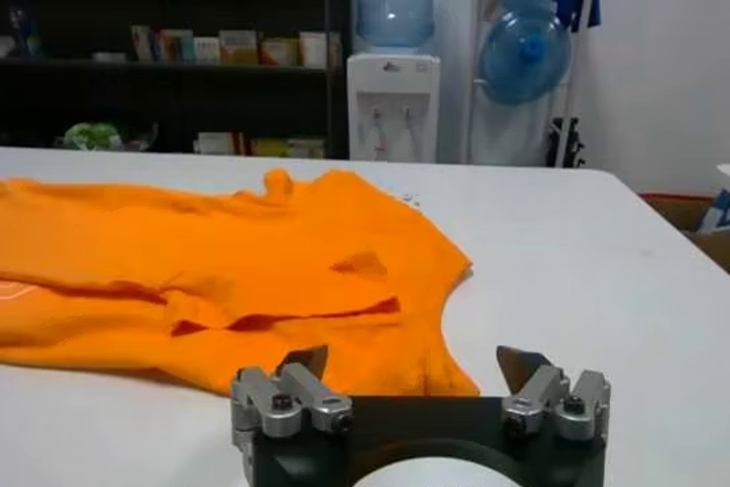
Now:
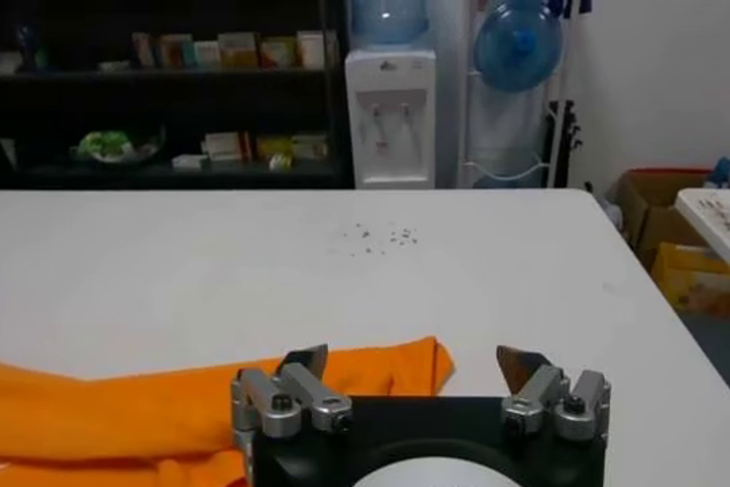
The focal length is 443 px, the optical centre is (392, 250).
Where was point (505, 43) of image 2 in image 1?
[512, 49]
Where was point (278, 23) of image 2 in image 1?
[281, 20]
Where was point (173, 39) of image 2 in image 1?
[173, 34]
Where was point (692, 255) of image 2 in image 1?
hidden
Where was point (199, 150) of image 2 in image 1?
[191, 149]
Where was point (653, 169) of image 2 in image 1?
[655, 194]
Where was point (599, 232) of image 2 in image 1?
[628, 206]
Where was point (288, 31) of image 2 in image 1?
[290, 32]
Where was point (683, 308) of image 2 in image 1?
hidden
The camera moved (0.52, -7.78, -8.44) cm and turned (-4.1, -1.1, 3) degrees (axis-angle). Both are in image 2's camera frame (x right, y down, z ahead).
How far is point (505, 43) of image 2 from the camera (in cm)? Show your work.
In image 1: (512, 49)
Lens distortion: small
Without the rotation = (512, 49) rotated by (4.1, 1.1, -3) degrees = (514, 2)
Shift in y = 2 - 43 = -41 px
Pixels from centre = 2 - 250 = -248 px
Depth = (focal length * move down - pixels from centre * move ahead) / shift = (443 * (-7.78) - (-248) * (-8.44)) / (-41) = (-3446.54 - 2093.12) / (-41) = -5539.66 / (-41) = 135.1 cm
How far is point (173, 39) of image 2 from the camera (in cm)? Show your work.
In image 1: (173, 34)
Lens distortion: small
Without the rotation = (173, 34) rotated by (4.1, 1.1, -3) degrees = (163, 8)
Shift in y = 8 - 39 = -31 px
Pixels from centre = 8 - 250 = -242 px
Depth = (focal length * move down - pixels from centre * move ahead) / shift = (443 * (-7.78) - (-242) * (-8.44)) / (-31) = (-3446.54 - 2042.48) / (-31) = -5489.02 / (-31) = 177.1 cm
